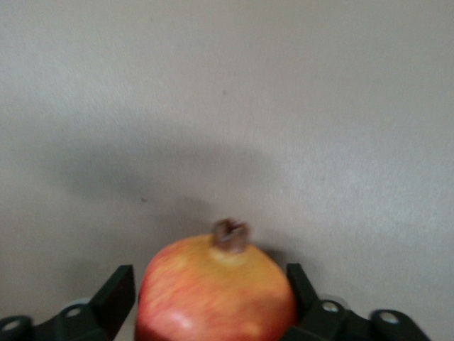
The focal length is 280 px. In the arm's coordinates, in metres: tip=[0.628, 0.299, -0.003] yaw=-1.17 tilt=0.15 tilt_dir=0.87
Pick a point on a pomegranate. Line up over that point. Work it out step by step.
Pomegranate: pixel (217, 298)
Going straight down, the gripper lands at: (210, 271)
Error right in the picture ≈ 0.010 m
Error up in the picture ≈ 0.009 m (as if seen from straight overhead; perspective puts the point's pixel below the landing spot)
Picture right, in the arm's axes = (cos(yaw), sin(yaw)) = (cos(-1.17), sin(-1.17)) = (0.390, -0.921)
Picture up, in the arm's axes = (-sin(yaw), cos(yaw)) = (0.921, 0.390)
Move = error right × picture right + error up × picture up = 0.010 × (0.390, -0.921) + 0.009 × (0.921, 0.390) = (0.012, -0.006) m
Goal = tip + move = (0.628, 0.299) + (0.012, -0.006) = (0.640, 0.293) m
Distance to move = √(0.012² + (-0.006)²) = 0.013 m
Lined up before moving (within 0.02 m)? 0.013 < 0.02, so yes
